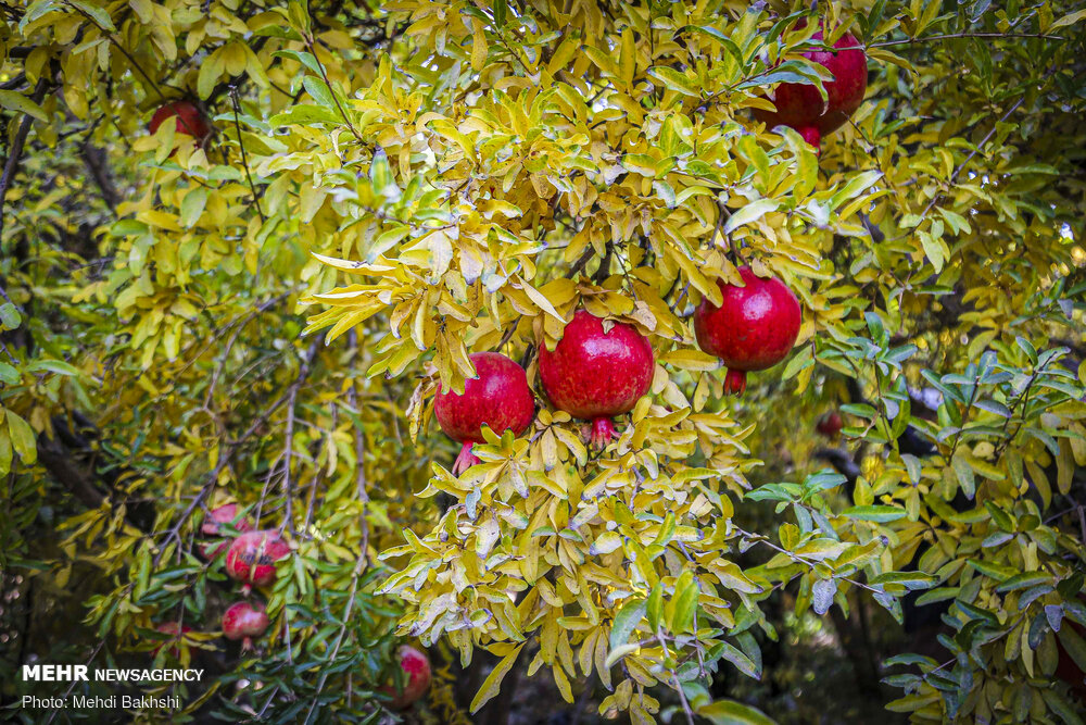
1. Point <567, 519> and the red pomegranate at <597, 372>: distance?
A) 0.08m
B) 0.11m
B)
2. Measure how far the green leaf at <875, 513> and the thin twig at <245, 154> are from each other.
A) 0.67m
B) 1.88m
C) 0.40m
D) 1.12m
A)
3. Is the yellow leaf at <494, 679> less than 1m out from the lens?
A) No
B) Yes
B)
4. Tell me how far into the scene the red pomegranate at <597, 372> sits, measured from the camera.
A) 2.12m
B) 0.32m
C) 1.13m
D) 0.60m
D)
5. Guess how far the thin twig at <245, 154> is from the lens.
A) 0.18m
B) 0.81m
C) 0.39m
B)
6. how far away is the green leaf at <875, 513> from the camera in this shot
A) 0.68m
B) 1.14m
A)
